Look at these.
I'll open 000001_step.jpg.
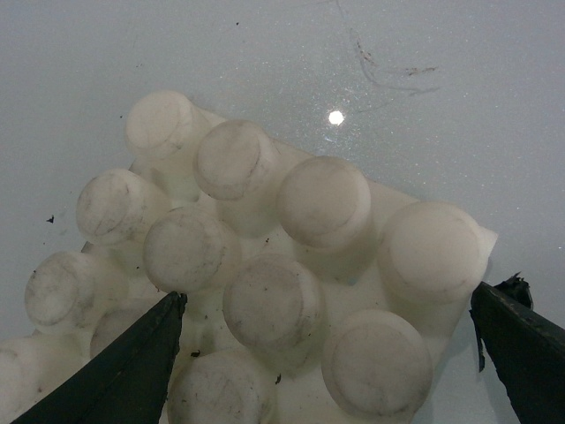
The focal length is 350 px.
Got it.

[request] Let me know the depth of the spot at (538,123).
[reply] around 11.7 cm
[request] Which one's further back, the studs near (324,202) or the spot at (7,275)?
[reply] the spot at (7,275)
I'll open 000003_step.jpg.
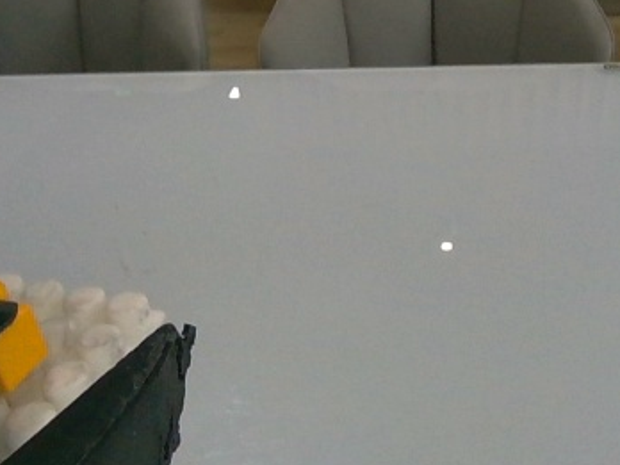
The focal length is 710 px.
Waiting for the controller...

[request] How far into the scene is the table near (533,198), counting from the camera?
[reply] around 60.7 cm
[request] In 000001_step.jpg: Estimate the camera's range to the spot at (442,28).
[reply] around 13.3 cm
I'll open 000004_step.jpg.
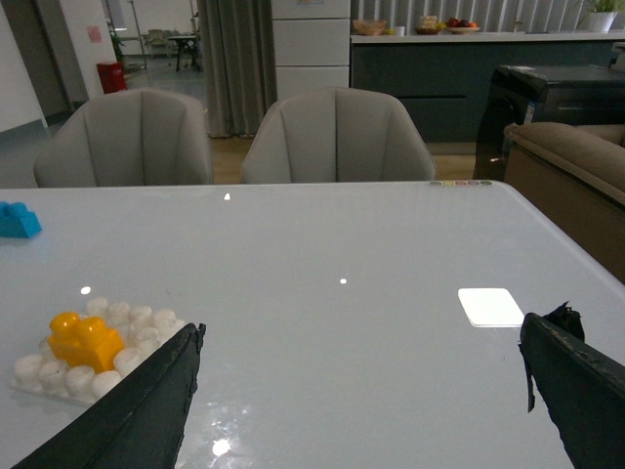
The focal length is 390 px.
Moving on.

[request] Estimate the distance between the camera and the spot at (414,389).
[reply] around 39.8 cm
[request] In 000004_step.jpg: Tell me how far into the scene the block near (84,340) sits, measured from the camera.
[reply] around 37.0 cm
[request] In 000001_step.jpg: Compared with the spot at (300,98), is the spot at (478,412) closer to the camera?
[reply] yep
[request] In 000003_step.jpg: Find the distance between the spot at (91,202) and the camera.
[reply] around 65.9 cm
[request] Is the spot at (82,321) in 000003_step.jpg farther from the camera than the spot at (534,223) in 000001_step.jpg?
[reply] yep
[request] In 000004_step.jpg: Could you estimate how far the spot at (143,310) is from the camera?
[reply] around 46.5 cm
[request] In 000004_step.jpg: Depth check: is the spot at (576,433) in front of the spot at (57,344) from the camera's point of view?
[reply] yep
